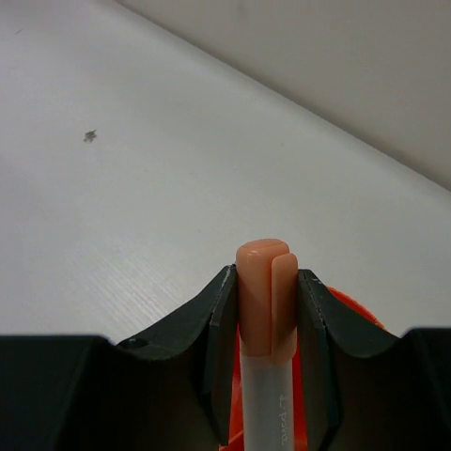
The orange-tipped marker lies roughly 2 cm from the fingertips.
